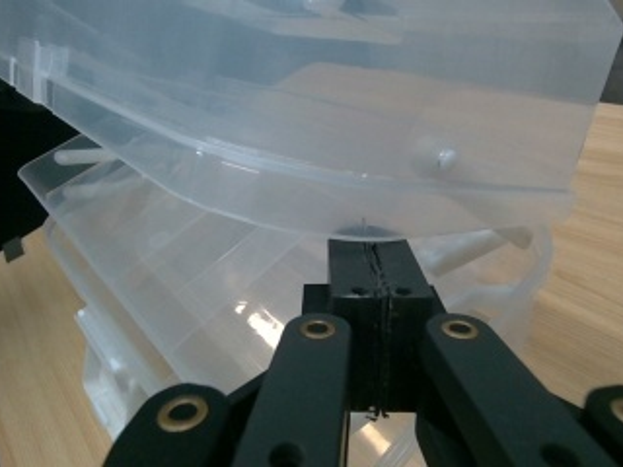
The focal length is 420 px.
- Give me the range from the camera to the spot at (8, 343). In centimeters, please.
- 39.7 centimeters.
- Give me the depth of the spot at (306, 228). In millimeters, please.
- 116 millimeters.
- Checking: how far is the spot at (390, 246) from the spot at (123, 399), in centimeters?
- 18.7 centimeters.
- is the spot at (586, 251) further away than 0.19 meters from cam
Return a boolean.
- True
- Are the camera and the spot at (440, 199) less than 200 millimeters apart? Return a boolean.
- True
